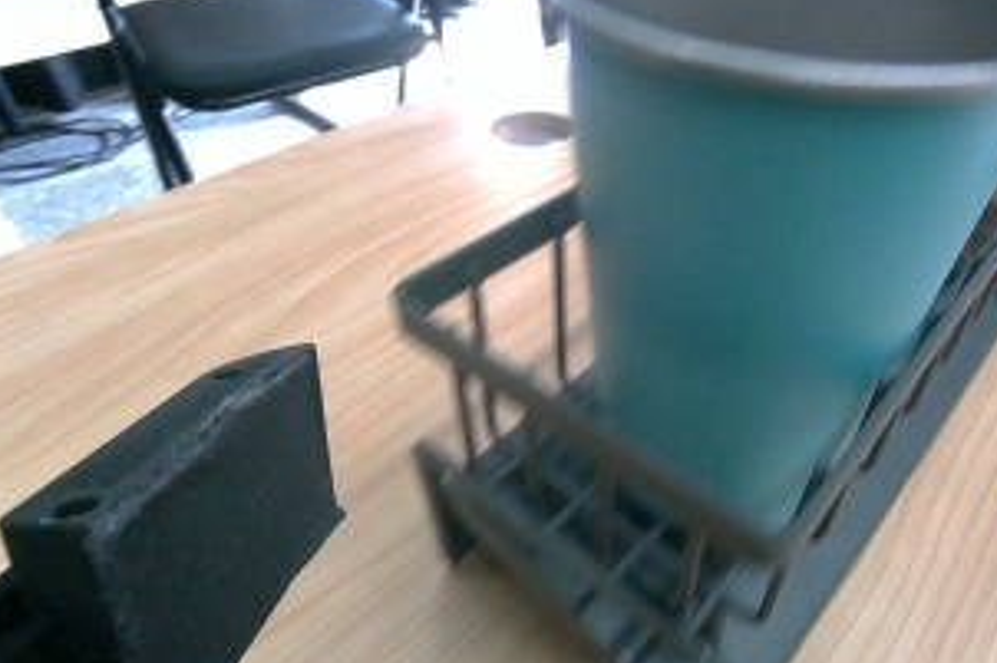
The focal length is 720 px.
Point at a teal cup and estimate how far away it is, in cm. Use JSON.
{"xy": [810, 94], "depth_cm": 8.5}
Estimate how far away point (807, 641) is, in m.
0.20
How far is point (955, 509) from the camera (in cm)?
23.4
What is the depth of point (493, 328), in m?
0.30
